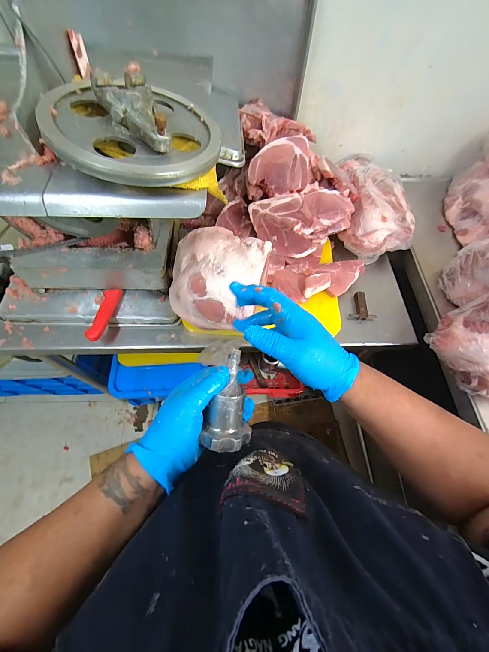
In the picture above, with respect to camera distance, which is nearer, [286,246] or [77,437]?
[286,246]

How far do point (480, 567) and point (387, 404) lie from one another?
0.126 meters

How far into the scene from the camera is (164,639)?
15.3 cm

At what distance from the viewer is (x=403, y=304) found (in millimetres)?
712

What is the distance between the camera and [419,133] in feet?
2.567

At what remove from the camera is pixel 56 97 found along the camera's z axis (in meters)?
0.317

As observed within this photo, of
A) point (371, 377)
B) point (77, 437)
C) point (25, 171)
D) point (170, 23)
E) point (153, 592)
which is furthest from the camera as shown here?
point (77, 437)

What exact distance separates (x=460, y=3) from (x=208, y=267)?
30.82 inches

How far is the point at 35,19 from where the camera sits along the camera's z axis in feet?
1.063

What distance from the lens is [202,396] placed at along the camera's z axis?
0.968 ft

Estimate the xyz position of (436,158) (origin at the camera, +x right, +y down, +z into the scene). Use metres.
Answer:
(0.623, -0.543, 0.855)

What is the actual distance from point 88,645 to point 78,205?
387mm

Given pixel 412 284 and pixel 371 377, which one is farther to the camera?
pixel 412 284

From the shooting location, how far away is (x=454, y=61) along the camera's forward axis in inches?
25.64

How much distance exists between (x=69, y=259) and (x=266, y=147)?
1.782ft

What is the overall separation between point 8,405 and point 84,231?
3.775 ft

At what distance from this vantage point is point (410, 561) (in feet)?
0.570

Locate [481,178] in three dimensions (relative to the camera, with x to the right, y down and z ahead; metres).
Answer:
(0.701, -0.435, 0.777)

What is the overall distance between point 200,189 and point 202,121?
12.4 cm

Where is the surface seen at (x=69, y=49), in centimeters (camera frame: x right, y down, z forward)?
(-25.9, -40.9, 38.8)

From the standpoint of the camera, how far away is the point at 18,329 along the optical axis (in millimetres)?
627

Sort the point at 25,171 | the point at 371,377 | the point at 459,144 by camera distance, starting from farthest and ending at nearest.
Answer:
the point at 459,144 > the point at 25,171 > the point at 371,377
